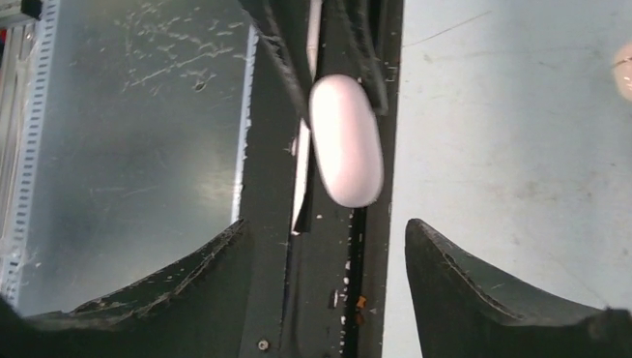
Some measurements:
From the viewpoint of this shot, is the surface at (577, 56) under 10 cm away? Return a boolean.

False

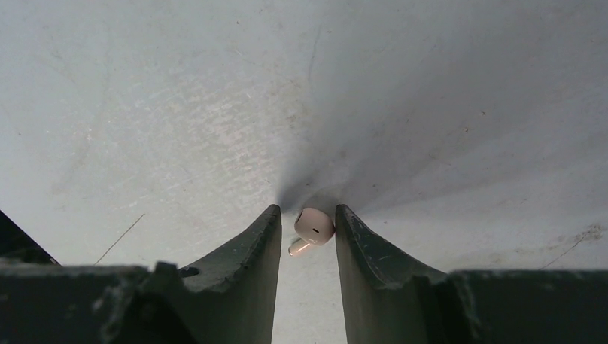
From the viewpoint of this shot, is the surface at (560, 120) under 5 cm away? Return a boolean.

False

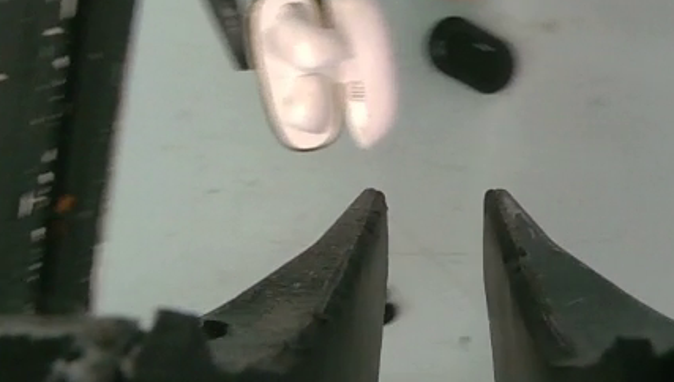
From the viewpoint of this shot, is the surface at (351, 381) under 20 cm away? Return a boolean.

True

